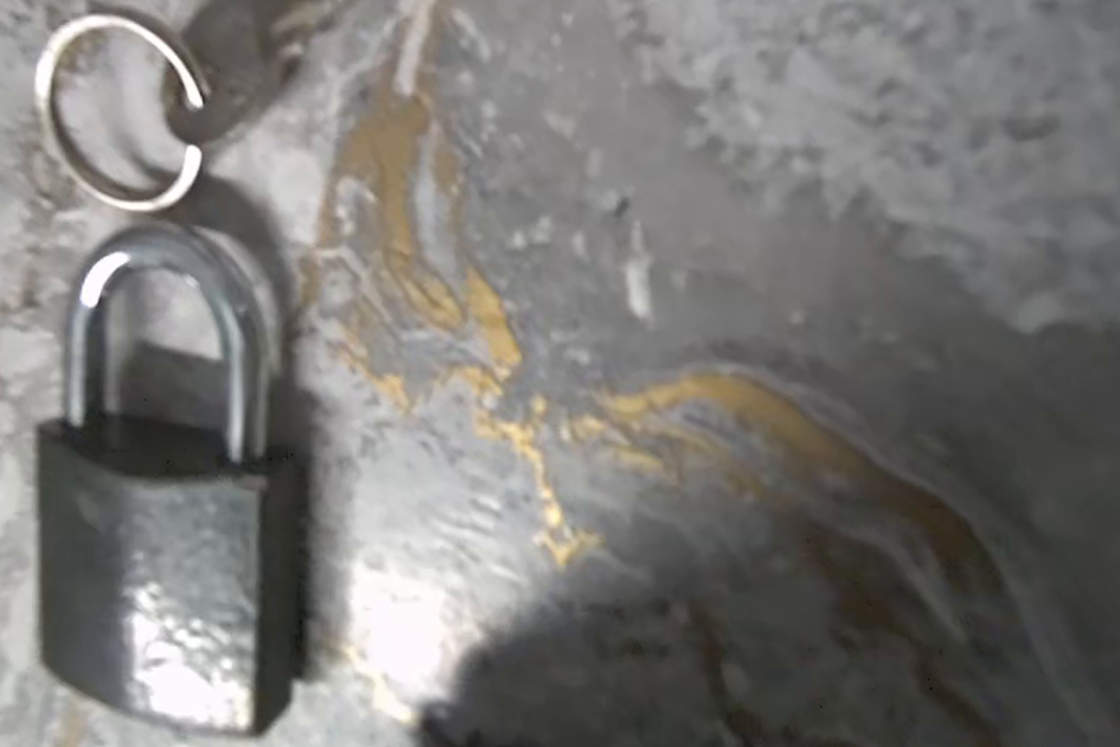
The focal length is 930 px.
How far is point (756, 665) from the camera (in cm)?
8.5
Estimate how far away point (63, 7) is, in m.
0.114
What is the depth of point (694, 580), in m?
0.086
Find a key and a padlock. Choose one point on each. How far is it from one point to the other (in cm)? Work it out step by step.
Key: pixel (253, 31), depth ≈ 10.2 cm
Padlock: pixel (170, 512), depth ≈ 9.9 cm
Gap in the image plane ≈ 4.9 cm
Depth gap = 10.2 - 9.9 = 0.3 cm
Straight-line distance = √(gap in the image plane² + depth gap²) = √(4.9² + 0.3²) = 4.9 cm
